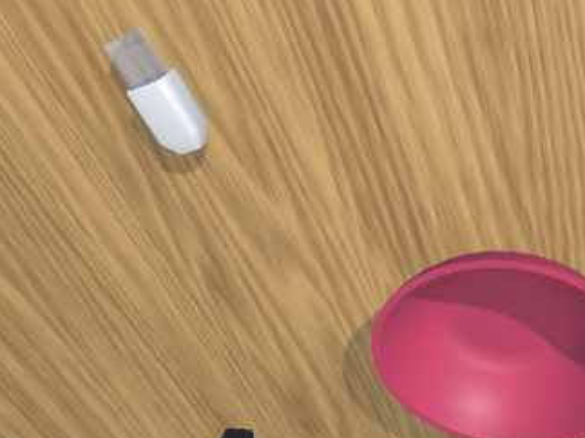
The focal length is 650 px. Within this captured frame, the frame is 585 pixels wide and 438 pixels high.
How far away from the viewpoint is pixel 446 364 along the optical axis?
0.247 meters

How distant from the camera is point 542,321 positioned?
22.6 centimetres

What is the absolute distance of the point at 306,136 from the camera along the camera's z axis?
218 millimetres

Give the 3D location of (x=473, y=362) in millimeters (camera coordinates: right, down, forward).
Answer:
(72, 57, 247)

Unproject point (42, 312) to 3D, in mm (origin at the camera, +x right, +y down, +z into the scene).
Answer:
(-114, 44, 325)

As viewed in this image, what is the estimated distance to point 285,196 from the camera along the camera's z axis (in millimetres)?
236

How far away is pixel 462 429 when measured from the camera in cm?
24.2

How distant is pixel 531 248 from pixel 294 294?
98 millimetres

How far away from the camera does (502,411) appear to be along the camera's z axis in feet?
0.795

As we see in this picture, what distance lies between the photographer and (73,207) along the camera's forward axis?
27.5 cm

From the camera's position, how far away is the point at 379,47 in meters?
0.191
